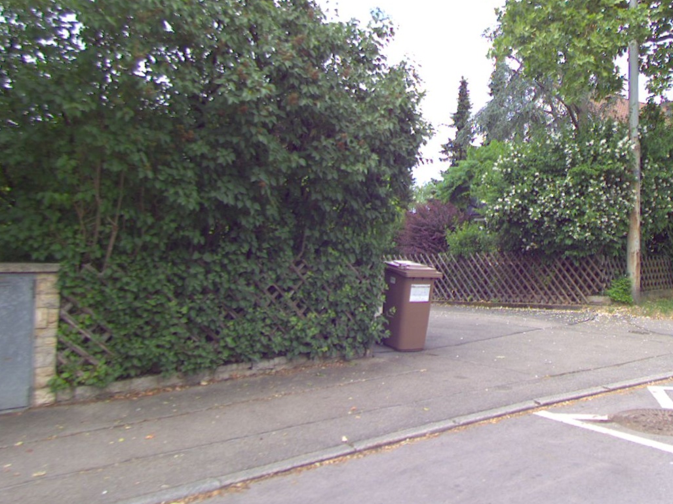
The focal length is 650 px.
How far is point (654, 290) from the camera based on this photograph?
12985 millimetres

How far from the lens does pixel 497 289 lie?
45.0ft

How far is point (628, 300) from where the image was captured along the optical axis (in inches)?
463

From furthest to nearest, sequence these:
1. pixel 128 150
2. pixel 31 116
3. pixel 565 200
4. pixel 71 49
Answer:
1. pixel 565 200
2. pixel 31 116
3. pixel 128 150
4. pixel 71 49

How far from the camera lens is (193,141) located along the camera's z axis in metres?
5.74

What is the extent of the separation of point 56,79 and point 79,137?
473mm

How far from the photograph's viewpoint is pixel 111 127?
528 centimetres

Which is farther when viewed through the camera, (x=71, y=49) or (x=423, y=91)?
(x=423, y=91)

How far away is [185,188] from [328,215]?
4.83 ft

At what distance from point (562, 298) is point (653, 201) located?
2.50 m

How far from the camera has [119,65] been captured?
521cm

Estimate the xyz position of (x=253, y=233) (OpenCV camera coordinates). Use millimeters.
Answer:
(-922, -210, 7557)

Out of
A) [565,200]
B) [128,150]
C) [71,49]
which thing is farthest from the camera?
[565,200]

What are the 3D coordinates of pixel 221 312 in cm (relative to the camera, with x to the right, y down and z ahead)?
(-111, 57, 664)

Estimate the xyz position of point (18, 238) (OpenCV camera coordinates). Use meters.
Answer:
(-2.77, -0.12, 6.06)

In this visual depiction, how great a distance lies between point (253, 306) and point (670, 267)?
35.1 feet

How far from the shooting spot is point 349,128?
658cm

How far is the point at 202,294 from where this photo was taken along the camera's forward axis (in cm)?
650

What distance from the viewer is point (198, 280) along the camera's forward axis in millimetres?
6234

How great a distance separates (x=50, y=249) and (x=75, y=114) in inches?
51.0

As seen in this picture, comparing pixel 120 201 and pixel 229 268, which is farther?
pixel 229 268

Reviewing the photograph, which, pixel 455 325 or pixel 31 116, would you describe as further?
pixel 455 325

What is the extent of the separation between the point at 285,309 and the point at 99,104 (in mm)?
2766
